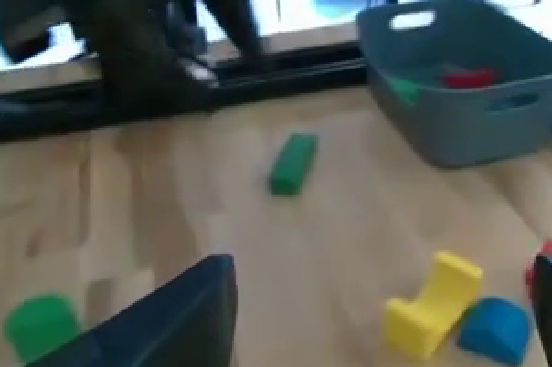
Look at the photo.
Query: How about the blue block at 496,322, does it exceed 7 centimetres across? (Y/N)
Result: N
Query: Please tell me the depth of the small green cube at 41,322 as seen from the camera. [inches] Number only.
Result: 13.1
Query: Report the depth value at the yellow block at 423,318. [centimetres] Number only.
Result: 32.8
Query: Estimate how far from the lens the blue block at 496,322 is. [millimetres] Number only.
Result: 336
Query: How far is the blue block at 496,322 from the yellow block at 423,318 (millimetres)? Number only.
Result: 43
